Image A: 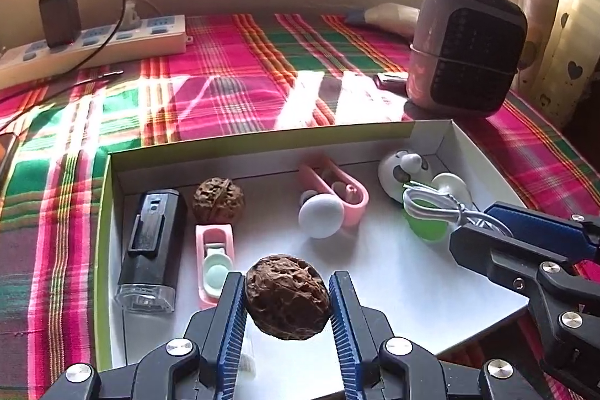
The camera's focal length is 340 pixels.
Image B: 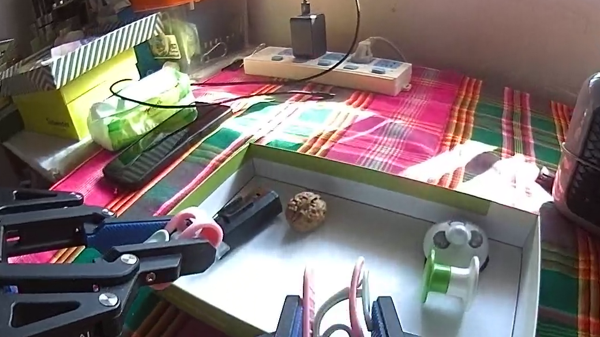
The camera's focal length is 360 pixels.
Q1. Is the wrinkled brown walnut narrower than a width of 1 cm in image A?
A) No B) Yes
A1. A

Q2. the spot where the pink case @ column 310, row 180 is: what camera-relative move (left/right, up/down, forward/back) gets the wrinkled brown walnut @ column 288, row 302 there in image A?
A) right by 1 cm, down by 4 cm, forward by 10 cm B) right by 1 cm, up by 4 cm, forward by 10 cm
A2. B

